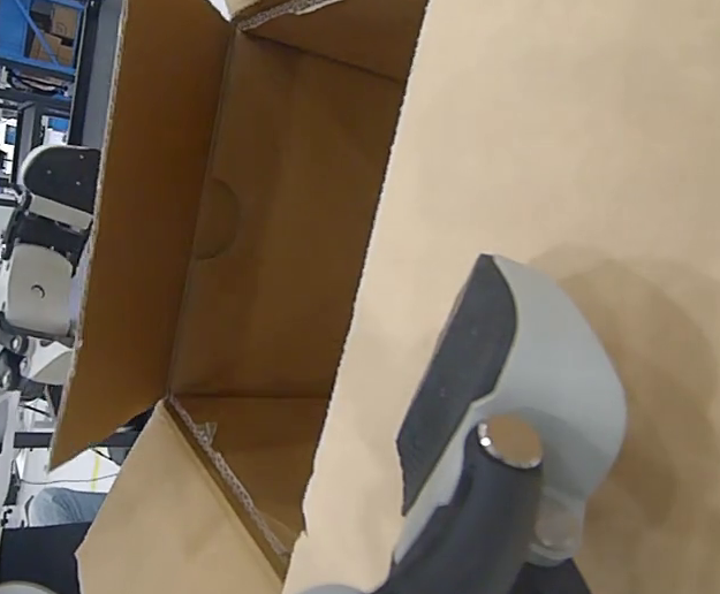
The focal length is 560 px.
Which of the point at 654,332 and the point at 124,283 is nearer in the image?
the point at 654,332

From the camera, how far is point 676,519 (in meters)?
0.123

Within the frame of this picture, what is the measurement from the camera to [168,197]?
268 mm

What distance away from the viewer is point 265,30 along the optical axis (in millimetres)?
286

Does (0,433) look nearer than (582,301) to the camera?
No

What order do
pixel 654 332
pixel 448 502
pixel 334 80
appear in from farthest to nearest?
1. pixel 334 80
2. pixel 654 332
3. pixel 448 502

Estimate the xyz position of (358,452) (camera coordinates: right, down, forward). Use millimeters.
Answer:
(-2, 47, 172)

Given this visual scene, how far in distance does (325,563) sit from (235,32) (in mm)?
255

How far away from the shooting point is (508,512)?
7.8cm

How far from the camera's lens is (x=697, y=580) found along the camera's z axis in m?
0.120

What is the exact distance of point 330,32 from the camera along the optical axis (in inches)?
11.26

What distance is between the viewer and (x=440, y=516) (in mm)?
78

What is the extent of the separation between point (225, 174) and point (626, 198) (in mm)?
227

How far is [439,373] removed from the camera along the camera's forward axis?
0.333 feet

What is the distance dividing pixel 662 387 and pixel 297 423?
246 millimetres

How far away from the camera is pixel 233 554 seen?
241mm

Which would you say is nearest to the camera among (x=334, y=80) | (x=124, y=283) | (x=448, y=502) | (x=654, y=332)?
(x=448, y=502)

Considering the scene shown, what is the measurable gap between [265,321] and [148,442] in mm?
101

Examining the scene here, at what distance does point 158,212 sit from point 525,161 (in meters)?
0.181

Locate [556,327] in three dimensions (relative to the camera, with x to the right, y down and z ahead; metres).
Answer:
(0.029, 0.005, 0.096)

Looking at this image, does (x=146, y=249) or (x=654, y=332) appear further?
(x=146, y=249)

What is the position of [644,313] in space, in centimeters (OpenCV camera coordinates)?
(5.4, 0.4, 12.8)

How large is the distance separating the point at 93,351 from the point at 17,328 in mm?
70
